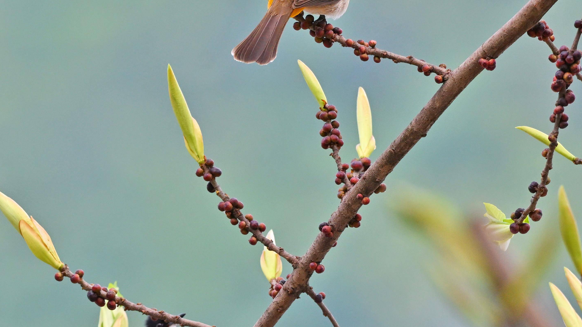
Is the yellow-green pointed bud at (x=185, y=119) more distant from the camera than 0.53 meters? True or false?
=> true
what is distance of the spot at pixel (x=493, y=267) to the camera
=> around 62.9 centimeters
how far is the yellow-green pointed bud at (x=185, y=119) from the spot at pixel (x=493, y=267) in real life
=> around 44.9 centimeters
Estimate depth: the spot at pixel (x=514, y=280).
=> around 62.3 centimeters
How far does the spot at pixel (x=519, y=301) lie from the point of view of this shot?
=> around 62.9 centimeters
